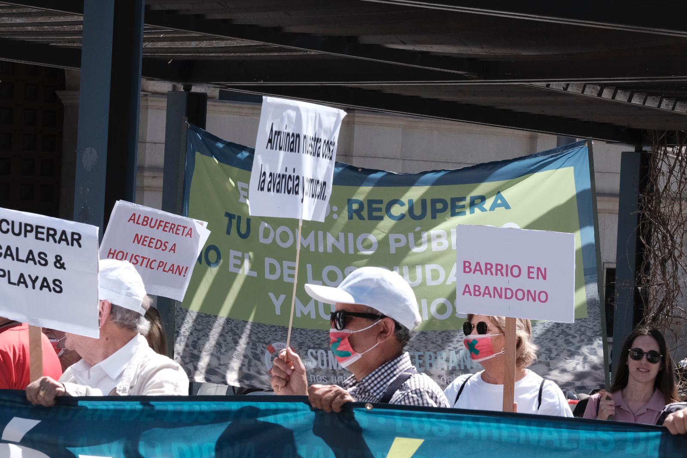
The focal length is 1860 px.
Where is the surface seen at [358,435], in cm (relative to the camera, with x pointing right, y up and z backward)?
(5, -62, -555)

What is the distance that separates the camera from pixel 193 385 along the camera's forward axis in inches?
584

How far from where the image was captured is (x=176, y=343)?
13.1m

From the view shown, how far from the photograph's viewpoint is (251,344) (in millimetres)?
13359

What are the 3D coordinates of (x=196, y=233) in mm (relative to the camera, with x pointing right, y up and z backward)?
(-693, -21, -8742)

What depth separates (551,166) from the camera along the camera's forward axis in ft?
43.5

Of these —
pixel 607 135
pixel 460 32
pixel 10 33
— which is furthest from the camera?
pixel 607 135

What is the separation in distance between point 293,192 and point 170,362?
109 centimetres

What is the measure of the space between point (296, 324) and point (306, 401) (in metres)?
7.85

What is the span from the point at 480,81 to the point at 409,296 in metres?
7.12

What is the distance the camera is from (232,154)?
44.6 ft

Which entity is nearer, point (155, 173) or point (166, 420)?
point (166, 420)

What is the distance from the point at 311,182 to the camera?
25.1 feet

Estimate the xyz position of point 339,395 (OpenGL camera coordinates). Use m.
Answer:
(-0.01, -0.49, -5.45)

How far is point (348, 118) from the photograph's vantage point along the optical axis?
1061 inches

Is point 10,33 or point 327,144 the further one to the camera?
point 10,33

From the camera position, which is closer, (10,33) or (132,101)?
(132,101)

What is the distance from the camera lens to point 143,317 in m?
7.13

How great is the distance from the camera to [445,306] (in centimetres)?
1322

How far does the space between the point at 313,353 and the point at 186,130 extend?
1.87 metres

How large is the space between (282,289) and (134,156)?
5.01m

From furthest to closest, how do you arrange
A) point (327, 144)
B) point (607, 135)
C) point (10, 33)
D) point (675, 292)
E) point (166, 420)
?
1. point (675, 292)
2. point (607, 135)
3. point (10, 33)
4. point (327, 144)
5. point (166, 420)

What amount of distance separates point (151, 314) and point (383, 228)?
17.5 feet
